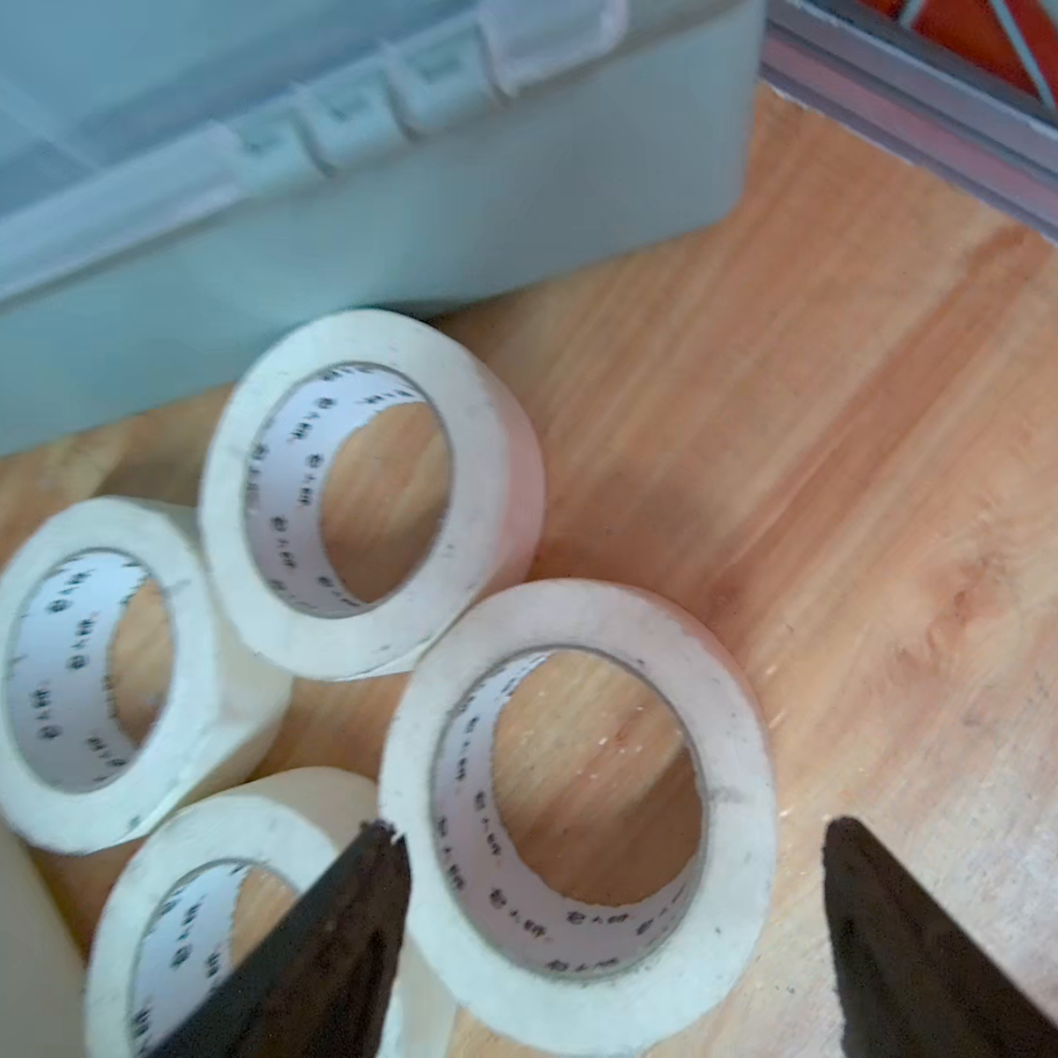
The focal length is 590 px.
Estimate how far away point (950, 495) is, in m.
0.19
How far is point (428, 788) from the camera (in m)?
0.18
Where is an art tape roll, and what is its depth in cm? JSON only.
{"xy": [584, 979], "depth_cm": 15.7}
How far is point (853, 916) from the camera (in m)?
0.08
